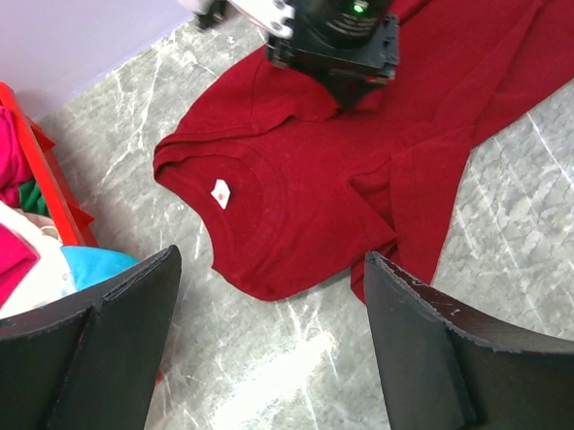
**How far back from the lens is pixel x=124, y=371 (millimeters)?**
~99 mm

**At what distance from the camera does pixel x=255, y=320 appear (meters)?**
~0.361 m

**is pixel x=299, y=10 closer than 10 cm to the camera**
no

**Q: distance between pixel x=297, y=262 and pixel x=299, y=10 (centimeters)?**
~21.2 cm

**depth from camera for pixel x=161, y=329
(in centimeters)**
~12.9 cm

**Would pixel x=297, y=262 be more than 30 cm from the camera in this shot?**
yes

